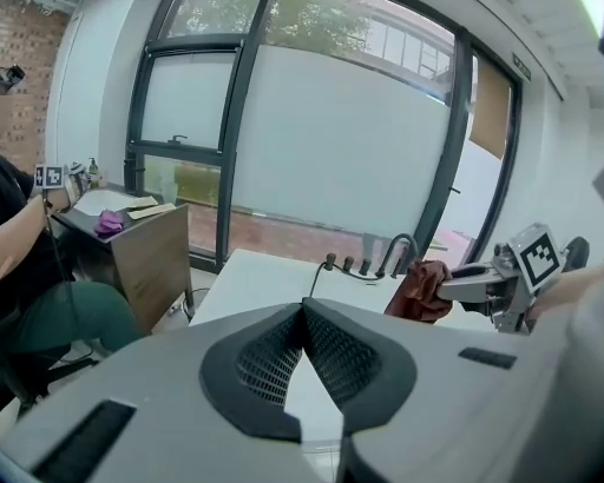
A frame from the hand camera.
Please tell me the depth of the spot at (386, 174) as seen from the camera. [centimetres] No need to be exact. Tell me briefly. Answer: Around 111 cm.
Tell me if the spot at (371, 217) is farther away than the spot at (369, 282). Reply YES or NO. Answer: YES.
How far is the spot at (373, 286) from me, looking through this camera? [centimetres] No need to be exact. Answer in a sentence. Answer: Its depth is about 89 cm.
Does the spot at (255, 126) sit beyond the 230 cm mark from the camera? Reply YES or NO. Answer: NO.
